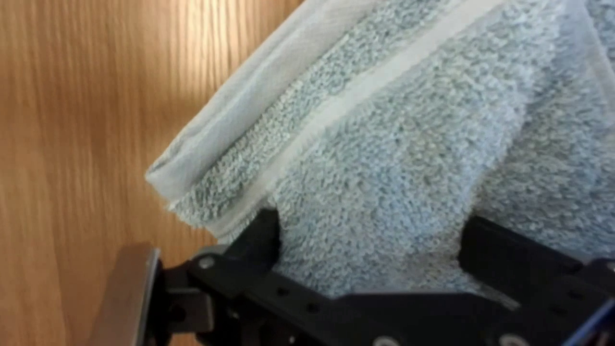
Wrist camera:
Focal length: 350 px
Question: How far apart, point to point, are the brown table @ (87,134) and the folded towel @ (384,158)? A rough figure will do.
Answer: approximately 5 inches

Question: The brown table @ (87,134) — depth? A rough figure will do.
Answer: approximately 6 inches

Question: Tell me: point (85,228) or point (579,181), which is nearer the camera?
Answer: point (579,181)

